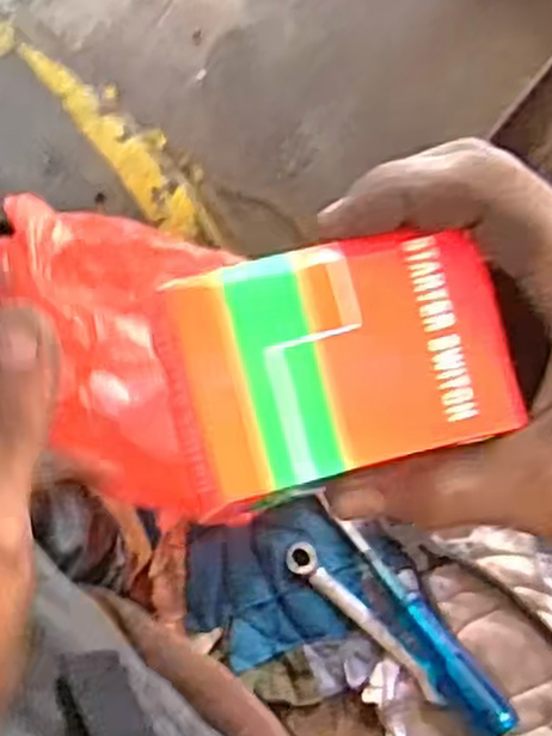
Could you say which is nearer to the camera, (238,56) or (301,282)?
(301,282)

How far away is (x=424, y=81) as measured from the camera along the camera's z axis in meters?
1.053

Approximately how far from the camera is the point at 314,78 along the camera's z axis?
102.9 cm

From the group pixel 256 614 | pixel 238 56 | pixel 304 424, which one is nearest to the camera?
pixel 304 424

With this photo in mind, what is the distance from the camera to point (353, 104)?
3.394ft

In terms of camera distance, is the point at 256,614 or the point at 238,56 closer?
the point at 256,614

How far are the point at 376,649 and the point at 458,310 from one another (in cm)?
37.5

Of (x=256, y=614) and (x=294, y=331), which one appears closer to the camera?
(x=294, y=331)

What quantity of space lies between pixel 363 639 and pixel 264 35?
68.9 cm

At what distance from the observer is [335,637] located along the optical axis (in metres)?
0.584

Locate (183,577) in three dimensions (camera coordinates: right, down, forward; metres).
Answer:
(-0.062, 0.142, 0.588)

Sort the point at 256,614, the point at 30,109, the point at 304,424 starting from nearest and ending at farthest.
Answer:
the point at 304,424, the point at 256,614, the point at 30,109

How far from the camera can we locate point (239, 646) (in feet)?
1.884

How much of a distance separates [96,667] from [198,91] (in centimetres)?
76.9

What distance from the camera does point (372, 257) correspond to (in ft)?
0.865

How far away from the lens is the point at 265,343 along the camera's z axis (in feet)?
0.829

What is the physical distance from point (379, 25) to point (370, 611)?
69.5 centimetres

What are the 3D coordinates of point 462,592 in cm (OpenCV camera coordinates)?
(12.6, 15.2, 59.4)

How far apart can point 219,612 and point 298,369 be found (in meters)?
0.369

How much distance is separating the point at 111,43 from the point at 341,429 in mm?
858

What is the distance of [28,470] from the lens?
0.252m

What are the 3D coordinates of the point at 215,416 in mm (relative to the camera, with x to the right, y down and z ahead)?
(-17, 14, 246)

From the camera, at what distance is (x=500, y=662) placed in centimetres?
57.9
